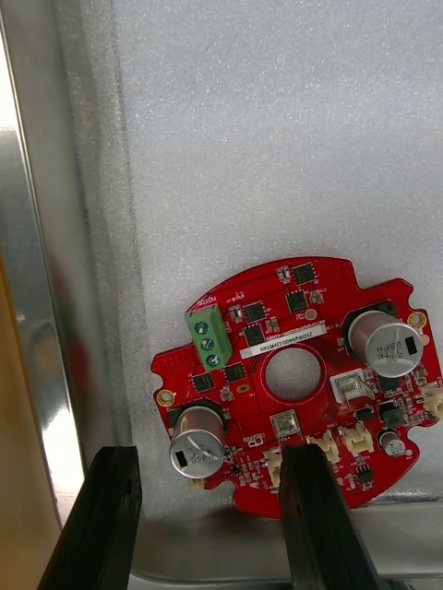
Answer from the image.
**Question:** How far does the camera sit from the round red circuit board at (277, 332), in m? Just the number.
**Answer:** 0.114

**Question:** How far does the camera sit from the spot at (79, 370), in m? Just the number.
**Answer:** 0.101

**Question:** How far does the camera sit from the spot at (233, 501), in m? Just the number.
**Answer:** 0.126

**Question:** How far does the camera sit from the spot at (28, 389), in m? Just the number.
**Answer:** 0.097

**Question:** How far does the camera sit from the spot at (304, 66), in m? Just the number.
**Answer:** 0.098

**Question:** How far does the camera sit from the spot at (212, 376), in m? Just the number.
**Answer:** 0.117

